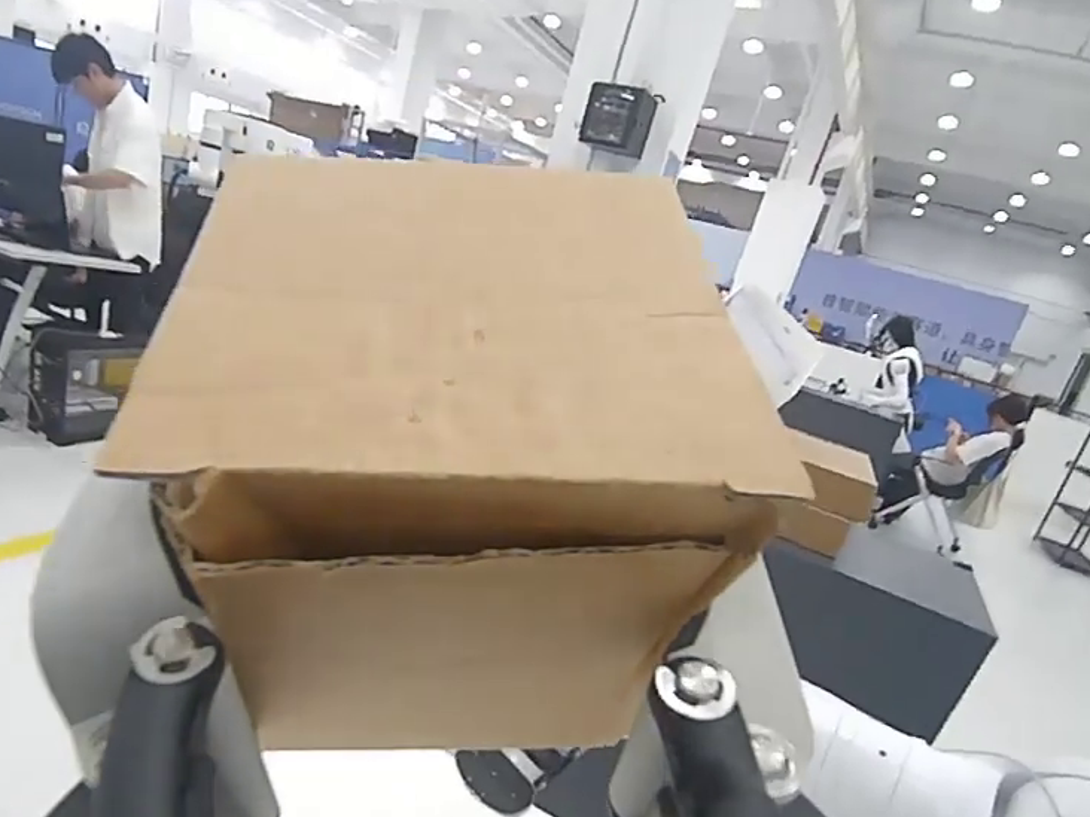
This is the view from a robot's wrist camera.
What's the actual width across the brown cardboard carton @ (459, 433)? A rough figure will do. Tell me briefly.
I'd put it at 84 mm.
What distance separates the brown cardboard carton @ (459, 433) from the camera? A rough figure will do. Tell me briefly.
It's roughly 86 mm from the lens.
